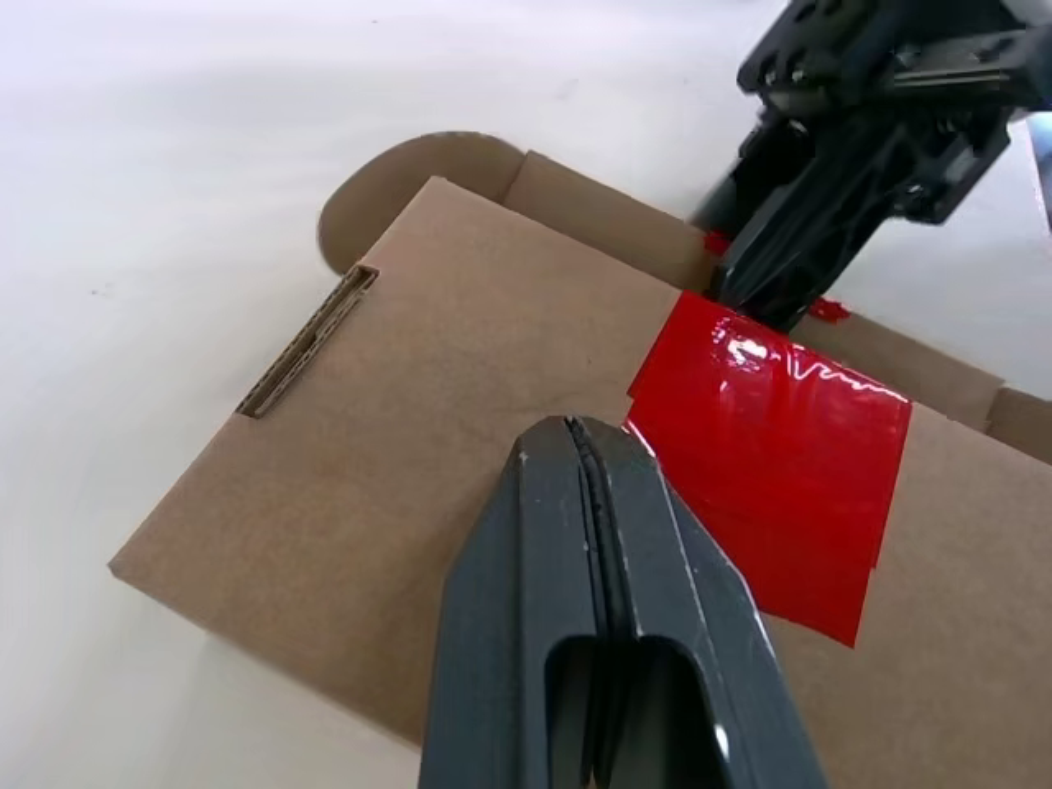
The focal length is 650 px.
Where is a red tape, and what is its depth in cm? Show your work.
Position in the image: (776, 442)
Edge pixels: (633, 402), (883, 527)
Apparent size = sqrt((883 - 633)^2 + (527 - 402)^2) = 280 px
True size ≈ 4.4 cm
Distance = focal length * true size / apparent size = 650 * 4.4 / 280 = 10.2 cm
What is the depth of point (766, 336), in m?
0.120
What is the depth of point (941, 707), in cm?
9.0
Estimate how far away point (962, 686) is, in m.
0.092
